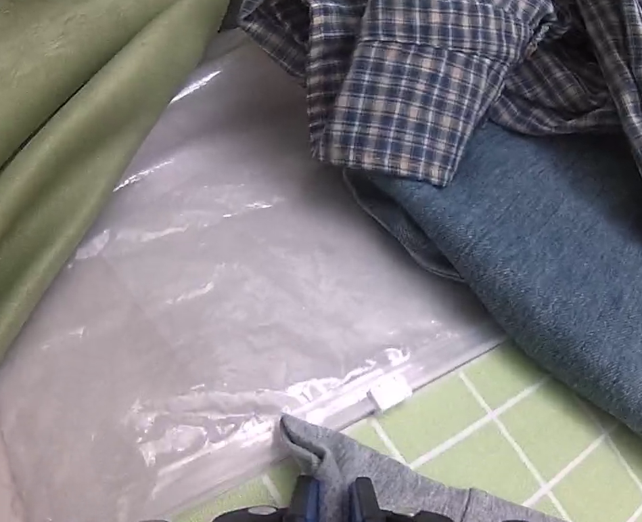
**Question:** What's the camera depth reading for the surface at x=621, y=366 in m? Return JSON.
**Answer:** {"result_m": 0.194}

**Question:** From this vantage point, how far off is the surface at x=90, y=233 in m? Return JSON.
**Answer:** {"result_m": 0.229}

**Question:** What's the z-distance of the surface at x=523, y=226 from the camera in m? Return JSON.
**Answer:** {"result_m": 0.241}

